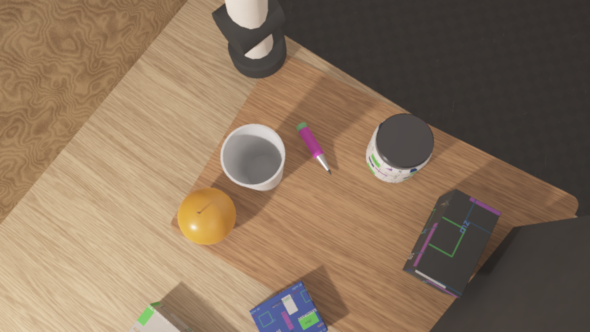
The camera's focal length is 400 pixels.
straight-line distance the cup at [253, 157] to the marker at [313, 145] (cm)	9.6
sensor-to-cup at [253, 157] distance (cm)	63.5
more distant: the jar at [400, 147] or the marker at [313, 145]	marker
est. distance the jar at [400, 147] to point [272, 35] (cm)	28.2
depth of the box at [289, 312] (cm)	56.3
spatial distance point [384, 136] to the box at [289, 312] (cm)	27.8
